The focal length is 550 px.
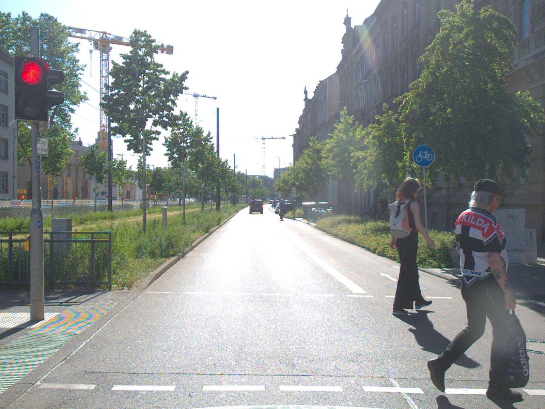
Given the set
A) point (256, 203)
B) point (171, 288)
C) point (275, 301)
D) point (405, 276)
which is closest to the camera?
point (405, 276)

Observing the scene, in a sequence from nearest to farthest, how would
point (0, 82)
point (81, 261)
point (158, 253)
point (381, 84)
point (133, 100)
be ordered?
point (81, 261), point (158, 253), point (133, 100), point (381, 84), point (0, 82)

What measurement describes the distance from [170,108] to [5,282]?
8.26m

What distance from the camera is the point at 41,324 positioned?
6.82m

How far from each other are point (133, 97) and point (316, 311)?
9.94 meters

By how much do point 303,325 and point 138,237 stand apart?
9.32 meters

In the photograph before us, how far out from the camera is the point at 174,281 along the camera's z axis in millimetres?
10684

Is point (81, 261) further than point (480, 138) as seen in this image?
No

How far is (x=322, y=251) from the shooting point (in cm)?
1859

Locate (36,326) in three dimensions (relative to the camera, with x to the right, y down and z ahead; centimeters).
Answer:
(-288, 142, 667)

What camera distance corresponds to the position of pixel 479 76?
1511 centimetres

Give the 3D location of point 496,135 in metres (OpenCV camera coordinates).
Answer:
(5.97, -1.74, 14.75)

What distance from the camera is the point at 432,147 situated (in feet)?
50.0

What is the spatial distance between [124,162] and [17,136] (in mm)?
12229

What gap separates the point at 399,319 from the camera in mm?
7562

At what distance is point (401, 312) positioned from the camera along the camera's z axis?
7976mm

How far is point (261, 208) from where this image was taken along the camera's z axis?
7395 cm

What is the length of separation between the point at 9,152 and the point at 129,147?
4475 cm

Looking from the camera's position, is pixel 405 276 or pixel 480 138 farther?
pixel 480 138

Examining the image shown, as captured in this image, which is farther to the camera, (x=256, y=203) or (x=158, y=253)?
(x=256, y=203)

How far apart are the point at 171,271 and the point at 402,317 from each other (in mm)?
6081

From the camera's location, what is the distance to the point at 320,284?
10.7 meters

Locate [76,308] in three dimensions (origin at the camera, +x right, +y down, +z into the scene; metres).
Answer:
(-2.77, 1.40, 7.72)
